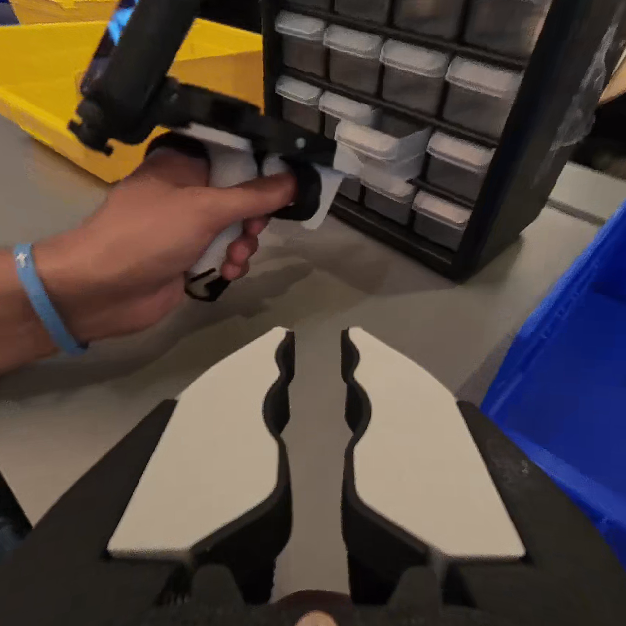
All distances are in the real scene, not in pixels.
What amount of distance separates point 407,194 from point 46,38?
47.7 cm

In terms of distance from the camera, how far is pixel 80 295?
0.21 m

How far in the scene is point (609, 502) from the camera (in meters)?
0.16

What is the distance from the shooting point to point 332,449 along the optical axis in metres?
0.22

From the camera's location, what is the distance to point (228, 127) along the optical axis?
0.23 meters

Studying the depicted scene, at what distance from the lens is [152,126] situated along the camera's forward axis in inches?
8.84

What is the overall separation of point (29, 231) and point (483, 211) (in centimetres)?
38.9

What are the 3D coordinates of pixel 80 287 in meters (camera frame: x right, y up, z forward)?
(-0.120, 0.011, 0.211)

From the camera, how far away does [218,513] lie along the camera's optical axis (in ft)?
0.21

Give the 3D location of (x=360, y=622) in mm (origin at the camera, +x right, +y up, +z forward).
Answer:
(6, -40, 46)

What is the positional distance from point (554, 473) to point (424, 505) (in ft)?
0.45

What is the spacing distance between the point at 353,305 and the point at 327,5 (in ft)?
0.80

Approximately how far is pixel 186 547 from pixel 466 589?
43mm

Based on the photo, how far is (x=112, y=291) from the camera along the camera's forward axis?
0.22 meters

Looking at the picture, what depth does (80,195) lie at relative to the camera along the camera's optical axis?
16.98 inches

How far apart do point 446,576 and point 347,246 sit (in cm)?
35.5

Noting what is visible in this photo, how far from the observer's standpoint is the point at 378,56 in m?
0.34

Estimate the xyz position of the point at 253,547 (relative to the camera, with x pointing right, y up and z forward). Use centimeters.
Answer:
(-1.0, -4.1, 6.5)
